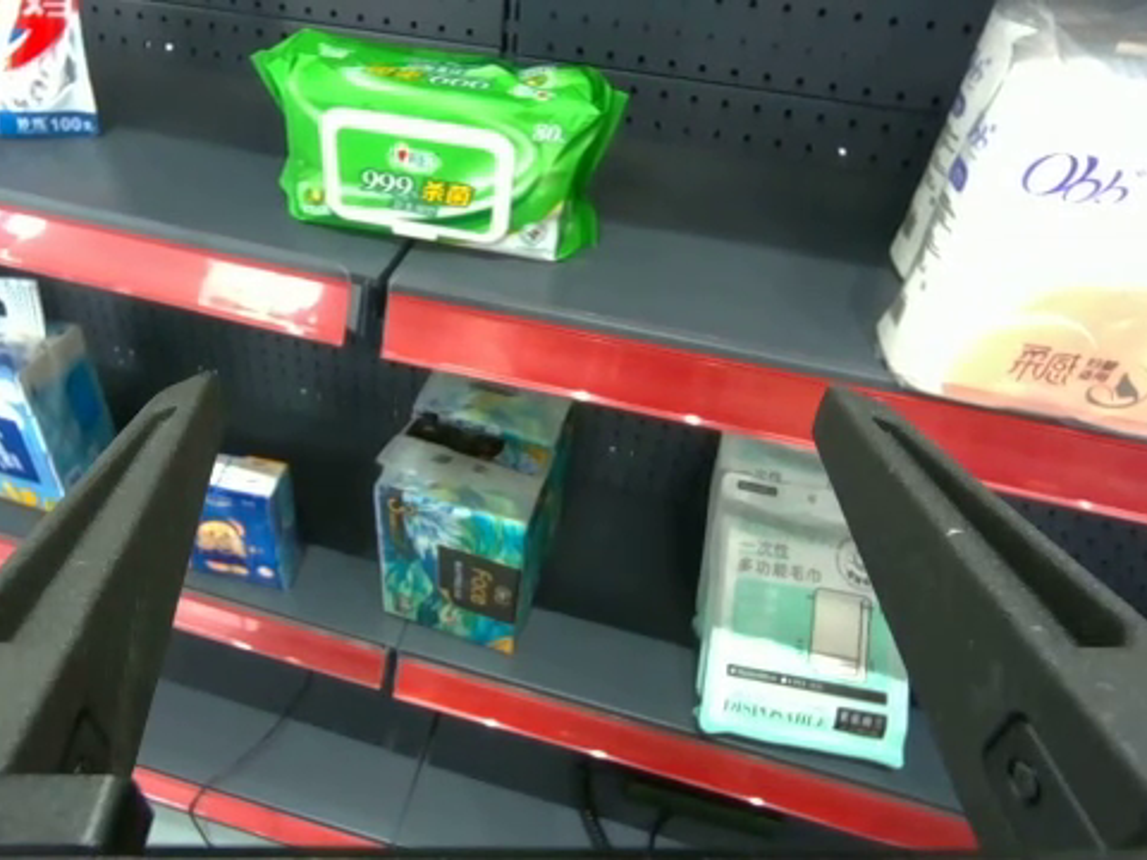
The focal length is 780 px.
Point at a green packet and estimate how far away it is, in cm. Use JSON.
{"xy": [448, 142], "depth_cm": 43.8}
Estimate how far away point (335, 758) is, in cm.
96.0
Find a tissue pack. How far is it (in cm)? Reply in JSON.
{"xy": [244, 533], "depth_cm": 69.2}
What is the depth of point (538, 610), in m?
0.760
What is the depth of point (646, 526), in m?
0.830
